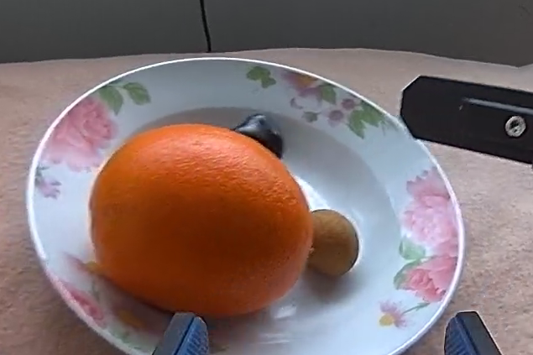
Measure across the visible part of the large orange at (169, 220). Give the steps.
Real span ≈ 7.2 cm
Edges: (91, 220), (310, 220)
Span in pixels = 310 - 91 = 219 px
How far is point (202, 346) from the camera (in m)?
0.113
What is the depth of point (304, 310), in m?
0.192
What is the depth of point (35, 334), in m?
0.161
